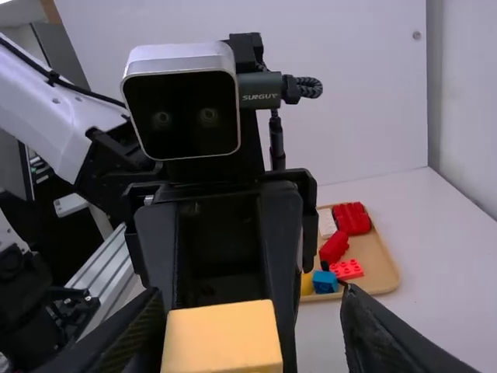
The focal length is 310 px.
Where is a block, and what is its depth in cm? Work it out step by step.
Location: (223, 338)
Opposite edges: (165, 336), (278, 336)
Size in the image = 278 - 165 = 113 px
Real size ~ 3.2 cm
Distance from the camera = focal length * real size / size in the image = 310 * 3.2 / 113 = 8.8 cm
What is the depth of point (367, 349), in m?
0.07
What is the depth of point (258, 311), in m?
0.09
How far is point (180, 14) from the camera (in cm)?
64.9
